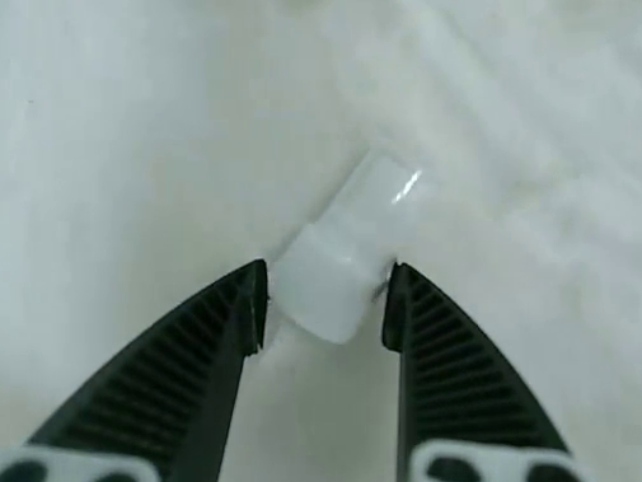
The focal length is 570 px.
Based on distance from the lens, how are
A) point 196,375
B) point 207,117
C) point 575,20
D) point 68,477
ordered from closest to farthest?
point 68,477, point 196,375, point 575,20, point 207,117

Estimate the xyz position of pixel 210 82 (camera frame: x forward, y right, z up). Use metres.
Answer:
(0.155, -0.030, 0.044)

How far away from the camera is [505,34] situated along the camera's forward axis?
0.13 m

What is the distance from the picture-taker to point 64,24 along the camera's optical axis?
16.8 centimetres

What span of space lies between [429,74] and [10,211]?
0.450 ft

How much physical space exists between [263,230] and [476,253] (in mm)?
56

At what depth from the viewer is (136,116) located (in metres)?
0.16

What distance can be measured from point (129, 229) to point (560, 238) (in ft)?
0.39

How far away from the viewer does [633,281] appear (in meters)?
0.13

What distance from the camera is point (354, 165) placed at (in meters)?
0.14

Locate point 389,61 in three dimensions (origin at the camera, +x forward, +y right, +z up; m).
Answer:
(0.139, 0.017, 0.044)

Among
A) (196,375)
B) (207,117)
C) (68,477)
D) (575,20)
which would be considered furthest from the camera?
(207,117)

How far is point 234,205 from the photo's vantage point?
15.7cm

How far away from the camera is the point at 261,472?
0.538 ft

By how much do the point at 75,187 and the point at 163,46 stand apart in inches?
2.03

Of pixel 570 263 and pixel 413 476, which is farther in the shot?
pixel 570 263

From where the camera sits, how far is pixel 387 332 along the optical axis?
125 millimetres

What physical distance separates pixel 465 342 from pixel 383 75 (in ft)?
0.22

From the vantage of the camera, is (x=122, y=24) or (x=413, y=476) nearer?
(x=413, y=476)

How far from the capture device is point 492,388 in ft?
0.32

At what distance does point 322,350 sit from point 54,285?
90mm

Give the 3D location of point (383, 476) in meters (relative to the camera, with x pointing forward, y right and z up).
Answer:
(0.152, 0.016, -0.061)

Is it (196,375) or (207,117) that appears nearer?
(196,375)
